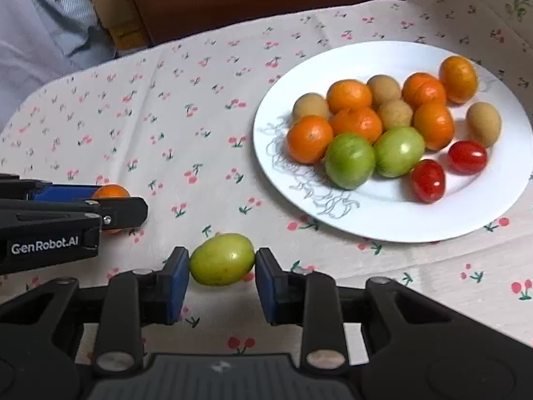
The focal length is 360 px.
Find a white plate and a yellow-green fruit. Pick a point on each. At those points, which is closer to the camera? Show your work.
White plate: at (393, 218), depth ≈ 17.5 cm
Yellow-green fruit: at (223, 259), depth ≈ 14.4 cm
Depths: 14.4 < 17.5
Closer to the camera: yellow-green fruit
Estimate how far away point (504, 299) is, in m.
0.129
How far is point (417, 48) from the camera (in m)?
0.266
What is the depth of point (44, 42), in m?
0.582
